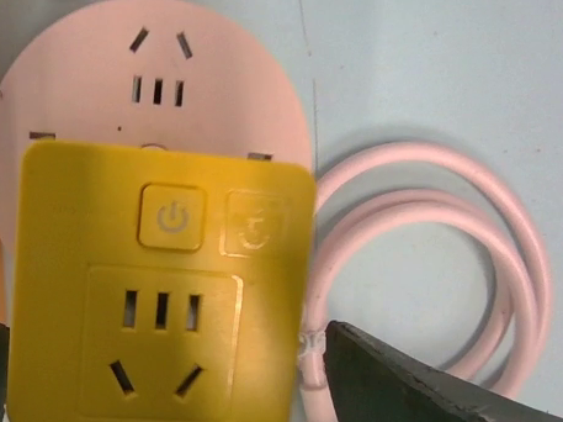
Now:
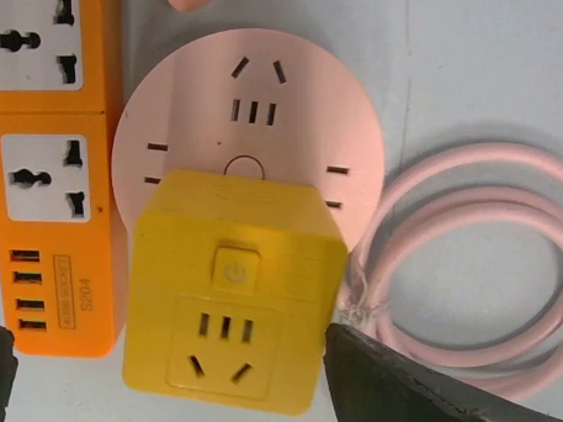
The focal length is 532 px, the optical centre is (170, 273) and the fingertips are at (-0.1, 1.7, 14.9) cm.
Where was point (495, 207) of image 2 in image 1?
[419, 207]
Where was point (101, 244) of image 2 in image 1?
out of view
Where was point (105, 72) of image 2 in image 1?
out of view
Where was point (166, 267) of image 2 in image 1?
[70, 224]
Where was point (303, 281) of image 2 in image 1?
[264, 229]
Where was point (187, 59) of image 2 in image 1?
[76, 30]
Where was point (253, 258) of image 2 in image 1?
[196, 194]
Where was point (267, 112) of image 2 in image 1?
[175, 91]
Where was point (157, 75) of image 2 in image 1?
[38, 48]
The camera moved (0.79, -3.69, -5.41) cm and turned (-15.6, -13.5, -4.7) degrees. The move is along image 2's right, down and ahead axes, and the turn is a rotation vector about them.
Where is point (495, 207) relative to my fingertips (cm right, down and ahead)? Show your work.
Same point in image 1: (419, 207)
Lens distortion: small
With the camera's turn undone = (419, 207) rotated by (15.6, 13.5, 4.7) degrees = (637, 58)
Parallax in y = 58 − 207 = -149 px
Pixels from centre = 58 − 273 = -215 px
Depth = (focal length × move down − pixels from centre × move ahead) / parallax = (532 × (-3.69) − (-215) × (-5.41)) / (-149) = (-1963.08 − 1163.15) / (-149) = -3126.23 / (-149) = 21.0 cm
Right of the camera = (x − centre x) × depth / focal length = (495 − 170) × 21.0 / 532 = 12.8 cm
Down from the camera = (y − centre y) × depth / focal length = (207 − 273) × 21.0 / 532 = -2.6 cm
From the fingertips = (right, down, depth) − fingertips = (12.8, -2.6, 21.0) − (-0.1, 1.7, 14.9) = (12.9, -4.3, 6.1) cm
Between the fingers? no
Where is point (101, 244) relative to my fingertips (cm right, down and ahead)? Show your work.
Same point in image 1: out of view, so can't triangulate
Depth by eye ≈ 21.3 cm
Right of the camera = (x − centre x) × depth / focal length = (101 − 170) × 21.3 / 532 = -2.8 cm
Down from the camera = (y − centre y) × depth / focal length = (244 − 273) × 21.3 / 532 = -1.2 cm
From the fingertips = (right, down, depth) − fingertips = (-2.8, -1.2, 21.3) − (-0.1, 1.7, 14.9) = (-2.7, -2.9, 6.4) cm
Between the fingers? no
